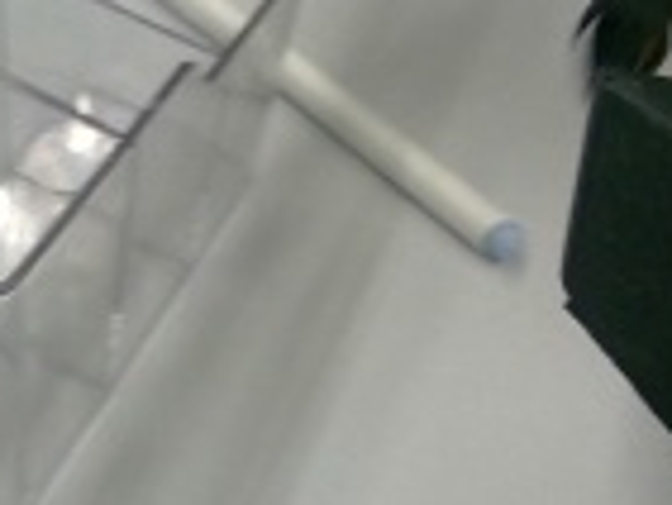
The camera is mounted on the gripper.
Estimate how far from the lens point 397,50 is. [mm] 340 mm
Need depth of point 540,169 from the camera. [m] 0.324 m
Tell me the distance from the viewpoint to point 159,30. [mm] 255 mm
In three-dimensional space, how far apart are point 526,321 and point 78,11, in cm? 14.5 cm
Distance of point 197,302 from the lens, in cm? 27.3 cm
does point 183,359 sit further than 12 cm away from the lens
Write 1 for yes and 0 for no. 1
